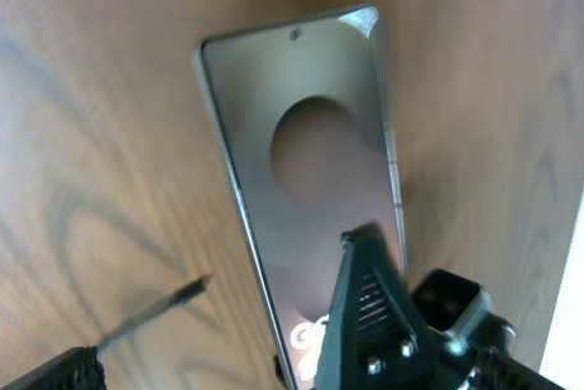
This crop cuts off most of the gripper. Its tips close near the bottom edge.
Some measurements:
Input: Does the TCP fall short of the phone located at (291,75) after 20 centimeters along its heading?
Output: Nope
Input: From the jaws, how far left or right is the phone?
Output: 0.2 centimeters to the left
